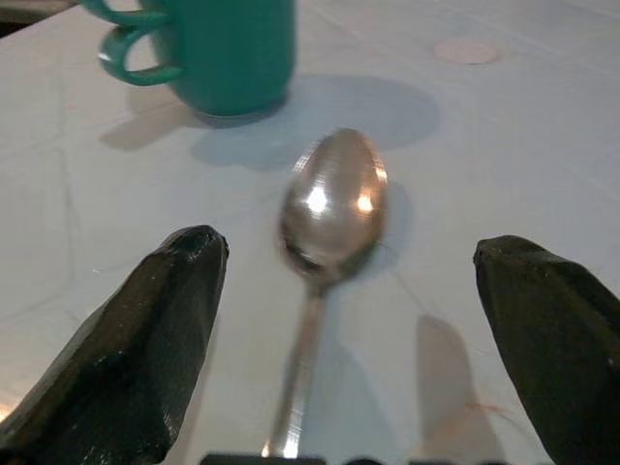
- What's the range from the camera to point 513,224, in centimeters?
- Approximately 16.8 centimeters
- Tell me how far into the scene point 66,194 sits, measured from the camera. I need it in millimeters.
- Approximately 185 millimeters
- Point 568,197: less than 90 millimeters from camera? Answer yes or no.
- No
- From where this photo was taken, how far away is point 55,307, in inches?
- Approximately 5.5 inches
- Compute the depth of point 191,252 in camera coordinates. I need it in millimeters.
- Approximately 81 millimeters
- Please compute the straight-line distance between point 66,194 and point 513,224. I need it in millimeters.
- Approximately 203 millimeters
